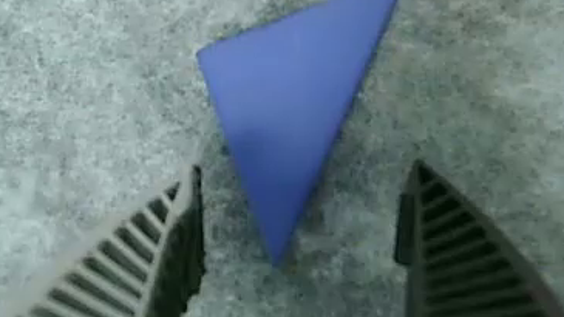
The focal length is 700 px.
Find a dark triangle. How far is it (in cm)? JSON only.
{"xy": [294, 95], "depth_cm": 12.6}
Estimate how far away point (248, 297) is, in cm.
13.1
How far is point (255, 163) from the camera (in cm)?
12.7
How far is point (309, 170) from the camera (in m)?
0.13
